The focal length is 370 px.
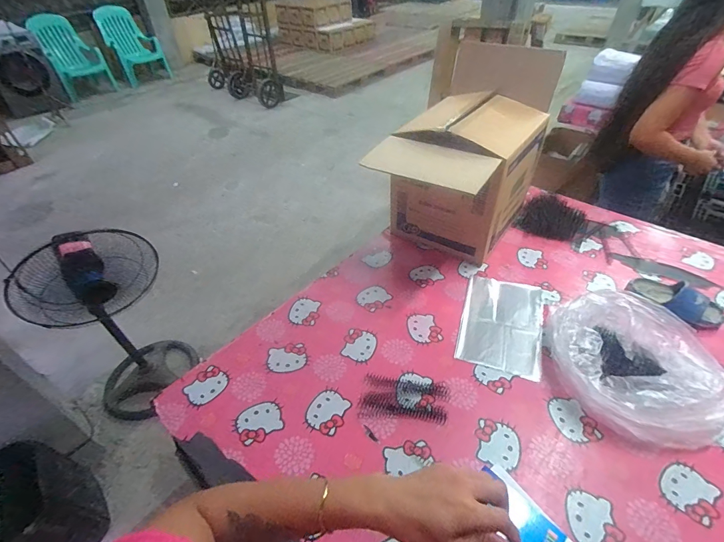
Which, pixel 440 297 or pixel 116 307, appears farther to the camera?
pixel 116 307

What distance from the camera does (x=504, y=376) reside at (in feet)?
2.44

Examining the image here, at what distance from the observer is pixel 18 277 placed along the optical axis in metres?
1.15

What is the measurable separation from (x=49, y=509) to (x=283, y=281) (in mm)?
1521

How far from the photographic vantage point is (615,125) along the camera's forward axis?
1.43m

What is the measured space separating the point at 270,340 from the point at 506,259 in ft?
2.13

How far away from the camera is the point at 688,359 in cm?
69.0

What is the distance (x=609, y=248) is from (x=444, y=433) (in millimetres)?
740

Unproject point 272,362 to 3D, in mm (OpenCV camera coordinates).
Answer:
(-192, 195, 793)

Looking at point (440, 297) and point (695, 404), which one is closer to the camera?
point (695, 404)

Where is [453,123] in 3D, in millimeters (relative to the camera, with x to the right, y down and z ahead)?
(207, -334, 845)

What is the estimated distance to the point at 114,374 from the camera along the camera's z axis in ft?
6.28

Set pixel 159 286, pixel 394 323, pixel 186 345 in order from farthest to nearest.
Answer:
pixel 159 286 → pixel 186 345 → pixel 394 323

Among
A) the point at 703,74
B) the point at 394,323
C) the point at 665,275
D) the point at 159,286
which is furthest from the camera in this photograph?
the point at 159,286

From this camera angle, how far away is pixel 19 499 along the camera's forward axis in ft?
3.73

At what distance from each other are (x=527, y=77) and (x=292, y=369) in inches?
48.85

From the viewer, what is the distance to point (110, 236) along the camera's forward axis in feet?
4.37

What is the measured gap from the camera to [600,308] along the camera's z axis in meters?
0.74

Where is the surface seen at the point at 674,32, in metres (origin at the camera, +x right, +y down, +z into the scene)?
(1.031, -0.786, 1.230)

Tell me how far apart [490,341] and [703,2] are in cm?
130.1

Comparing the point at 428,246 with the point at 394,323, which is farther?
the point at 428,246

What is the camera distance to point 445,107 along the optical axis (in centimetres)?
101.5

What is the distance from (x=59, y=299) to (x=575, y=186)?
265.1 cm
